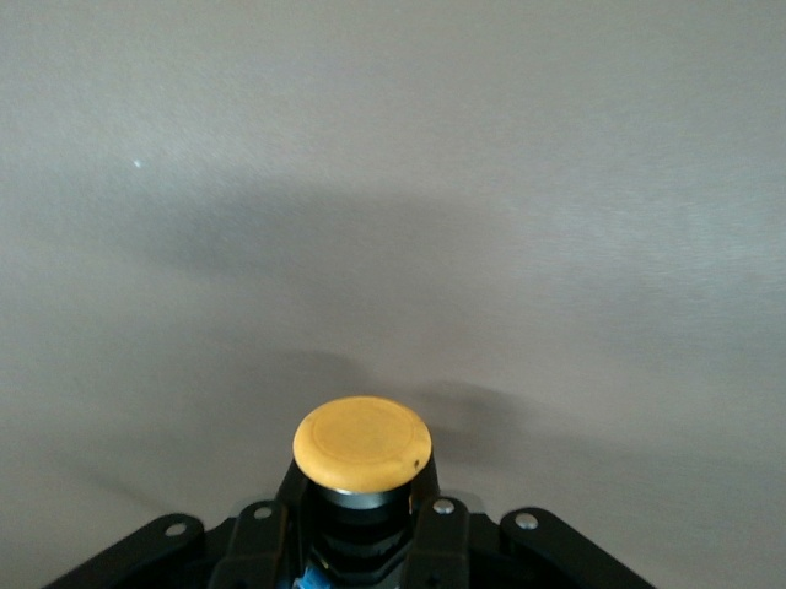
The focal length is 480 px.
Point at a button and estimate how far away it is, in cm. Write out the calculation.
Pixel: (362, 443)
Endpoints: (292, 445), (431, 445)
Size in pixels = 431 - 292 = 139 px
True size: about 4.0 cm
Depth = focal length * true size / size in pixels = 480 * 4.0 / 139 = 13.8 cm
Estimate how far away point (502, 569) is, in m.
0.104
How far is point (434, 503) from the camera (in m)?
0.118
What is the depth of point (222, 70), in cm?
18.6
